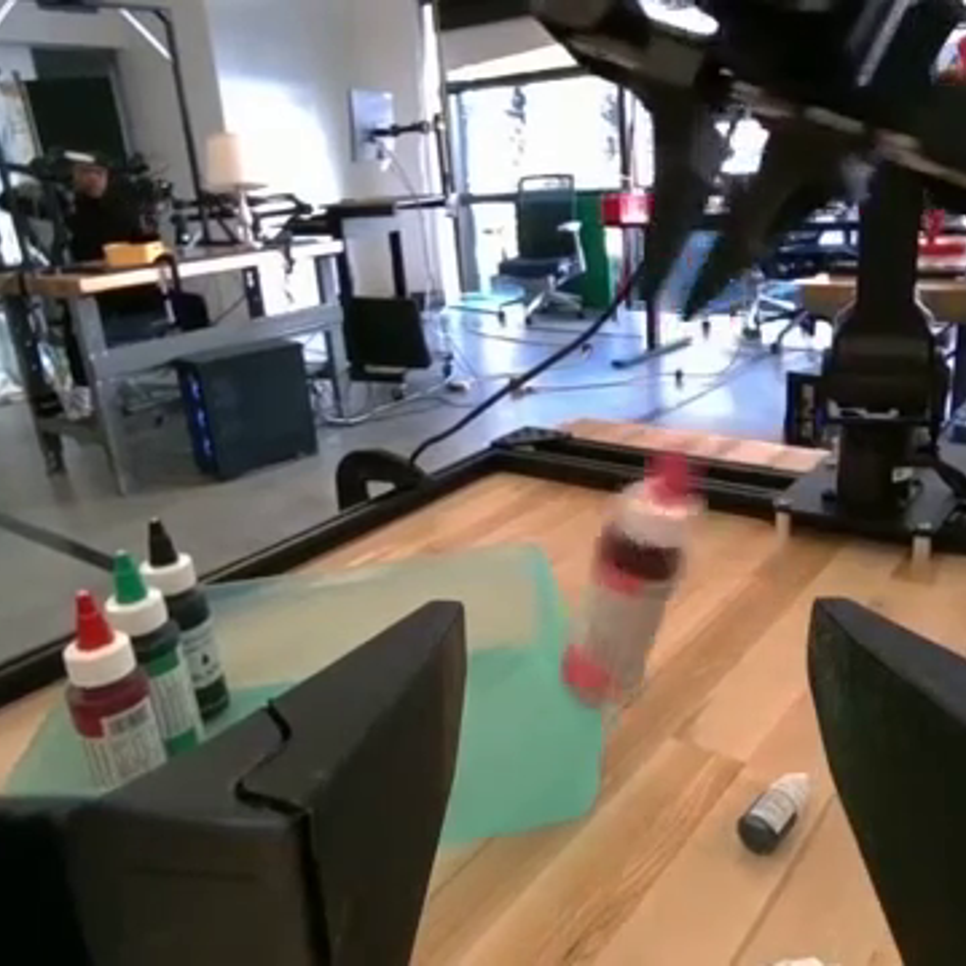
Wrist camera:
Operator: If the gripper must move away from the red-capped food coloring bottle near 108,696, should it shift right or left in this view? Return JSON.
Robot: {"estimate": "right"}
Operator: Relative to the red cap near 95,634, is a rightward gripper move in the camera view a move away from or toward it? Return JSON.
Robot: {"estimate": "away from"}
